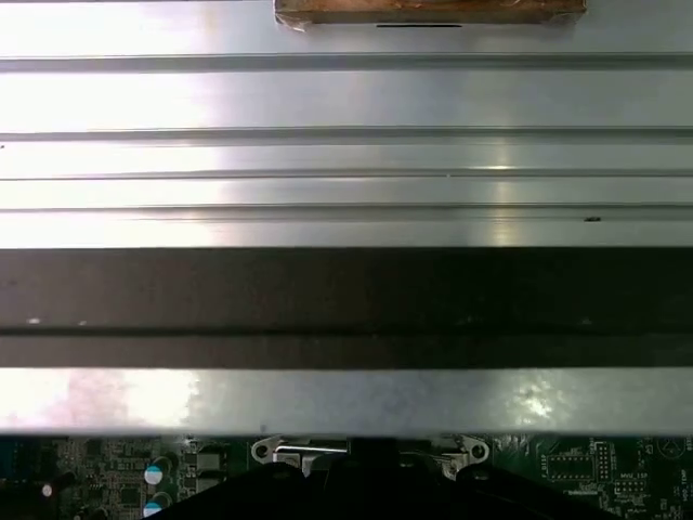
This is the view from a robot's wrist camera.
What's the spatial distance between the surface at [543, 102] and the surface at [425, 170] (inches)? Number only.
2.8
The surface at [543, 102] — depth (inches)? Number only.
8.7
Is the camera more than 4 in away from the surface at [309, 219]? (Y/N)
Y
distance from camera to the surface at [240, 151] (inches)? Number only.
8.8
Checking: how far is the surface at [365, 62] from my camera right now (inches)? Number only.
8.8
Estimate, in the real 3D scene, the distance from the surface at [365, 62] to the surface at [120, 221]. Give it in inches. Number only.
6.0
